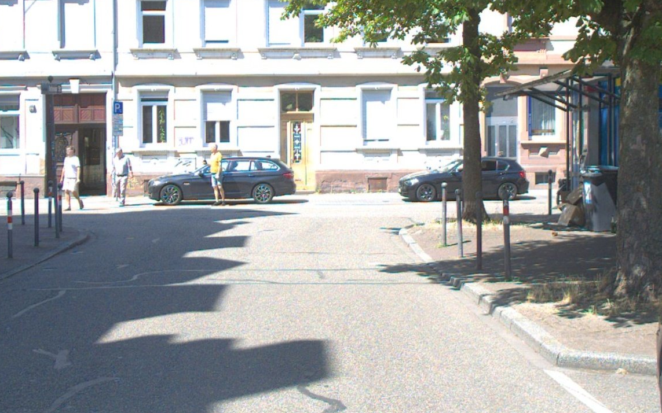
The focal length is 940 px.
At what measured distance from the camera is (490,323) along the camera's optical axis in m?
9.06

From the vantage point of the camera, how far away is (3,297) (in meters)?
11.0

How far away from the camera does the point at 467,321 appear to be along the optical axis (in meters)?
9.14

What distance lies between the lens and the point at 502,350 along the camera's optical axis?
25.8 feet

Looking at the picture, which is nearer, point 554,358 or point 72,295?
point 554,358

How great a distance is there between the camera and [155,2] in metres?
34.7

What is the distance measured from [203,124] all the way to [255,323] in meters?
26.7

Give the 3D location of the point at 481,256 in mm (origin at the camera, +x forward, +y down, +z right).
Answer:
(13997, 709, 2232)

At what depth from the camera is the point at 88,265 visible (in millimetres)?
14080

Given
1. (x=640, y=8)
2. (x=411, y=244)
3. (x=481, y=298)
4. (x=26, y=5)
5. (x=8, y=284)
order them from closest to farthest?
(x=640, y=8), (x=481, y=298), (x=8, y=284), (x=411, y=244), (x=26, y=5)

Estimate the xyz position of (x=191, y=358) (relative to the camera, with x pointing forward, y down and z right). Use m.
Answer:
(7.37, 1.14, -1.09)

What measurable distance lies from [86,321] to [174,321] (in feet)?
3.05

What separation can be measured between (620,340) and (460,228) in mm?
9057

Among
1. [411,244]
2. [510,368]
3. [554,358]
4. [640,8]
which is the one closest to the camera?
[510,368]

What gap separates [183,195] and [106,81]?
693 centimetres

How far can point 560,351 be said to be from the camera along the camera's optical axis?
24.6ft

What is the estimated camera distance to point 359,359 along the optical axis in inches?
294

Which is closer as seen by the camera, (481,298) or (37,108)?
(481,298)

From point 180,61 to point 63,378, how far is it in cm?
2885

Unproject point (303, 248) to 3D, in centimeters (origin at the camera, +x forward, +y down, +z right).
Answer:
(1596, 68, -47)

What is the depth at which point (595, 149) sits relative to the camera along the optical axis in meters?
17.8

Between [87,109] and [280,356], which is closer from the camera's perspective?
[280,356]

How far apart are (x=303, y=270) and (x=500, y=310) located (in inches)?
160
